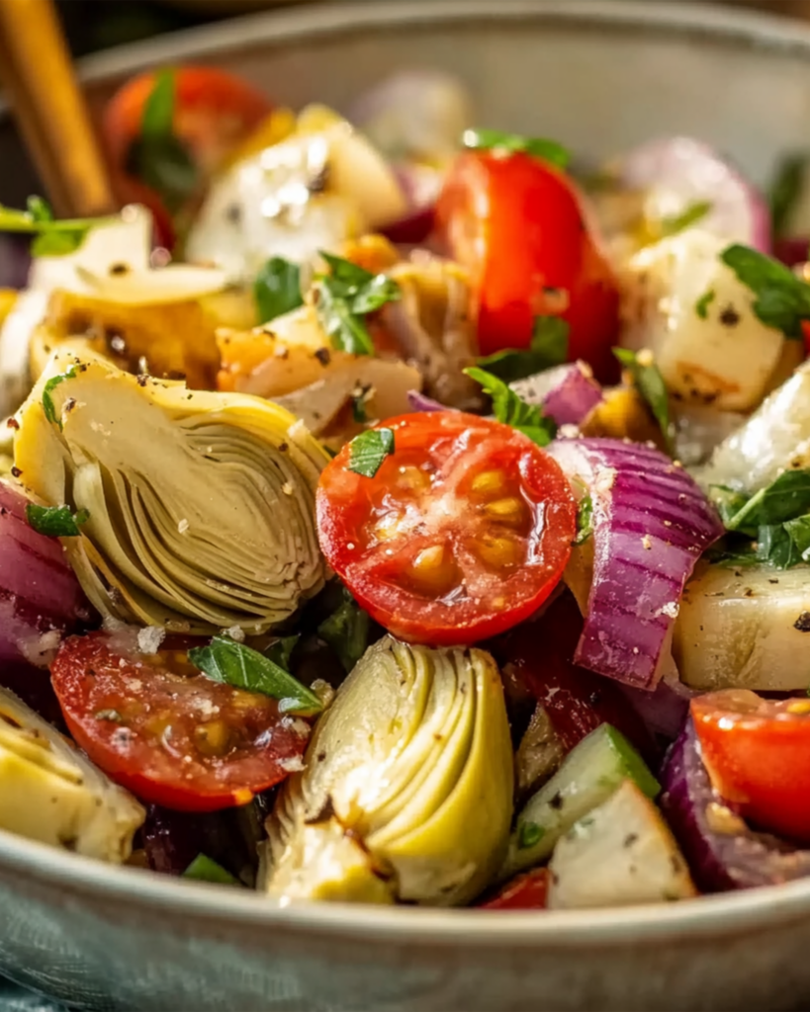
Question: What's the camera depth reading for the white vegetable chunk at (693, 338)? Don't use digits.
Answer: Two hundred twenty millimetres.

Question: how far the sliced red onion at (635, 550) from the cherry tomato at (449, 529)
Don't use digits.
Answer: Twenty millimetres.

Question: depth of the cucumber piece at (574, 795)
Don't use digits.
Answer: One hundred seventy-seven millimetres.

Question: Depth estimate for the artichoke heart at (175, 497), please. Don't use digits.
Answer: One hundred eighty-eight millimetres.

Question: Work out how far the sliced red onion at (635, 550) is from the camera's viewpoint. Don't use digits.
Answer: One hundred eighty-five millimetres.

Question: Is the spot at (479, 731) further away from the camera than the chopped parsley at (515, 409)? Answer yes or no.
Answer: No.

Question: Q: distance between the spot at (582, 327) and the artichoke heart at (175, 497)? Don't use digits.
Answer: Sixty-nine millimetres.

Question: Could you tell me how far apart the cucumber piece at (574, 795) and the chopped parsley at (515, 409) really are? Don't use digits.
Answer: Fifty-one millimetres.

